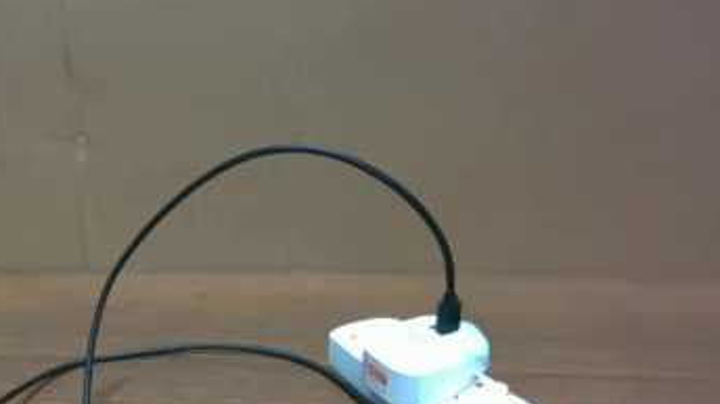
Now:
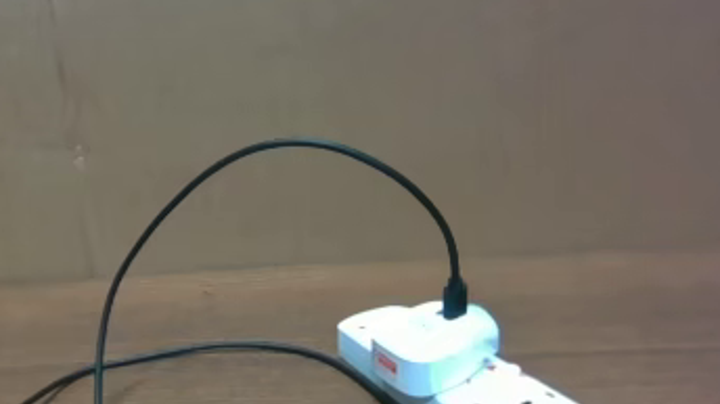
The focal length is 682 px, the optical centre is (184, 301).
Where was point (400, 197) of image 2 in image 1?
[398, 210]
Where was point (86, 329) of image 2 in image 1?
[78, 322]
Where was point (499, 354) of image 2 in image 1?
[487, 372]
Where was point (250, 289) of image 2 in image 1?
[243, 292]
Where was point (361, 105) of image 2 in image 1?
[365, 116]
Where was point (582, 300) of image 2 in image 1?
[571, 323]
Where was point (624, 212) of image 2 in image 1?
[617, 239]
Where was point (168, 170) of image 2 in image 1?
[169, 168]
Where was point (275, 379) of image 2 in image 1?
[264, 384]
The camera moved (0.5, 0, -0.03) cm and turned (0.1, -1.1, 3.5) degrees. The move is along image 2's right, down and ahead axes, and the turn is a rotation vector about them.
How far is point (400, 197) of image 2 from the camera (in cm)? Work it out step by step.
Same point in image 1: (398, 210)
Lens distortion: small
With the camera's turn undone = (398, 210) rotated by (-0.1, 1.1, -3.5) degrees = (406, 197)
Parallax in x = 406 - 400 = 6 px, too small to triangulate
Depth by eye ≈ 59.0 cm
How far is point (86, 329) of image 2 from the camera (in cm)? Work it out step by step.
Same point in image 1: (78, 322)
Lens distortion: small
With the camera's turn undone = (78, 322) rotated by (-0.1, 1.1, -3.5) degrees = (93, 329)
Parallax in x = 93 - 86 = 7 px, too small to triangulate
Depth by eye ≈ 55.8 cm
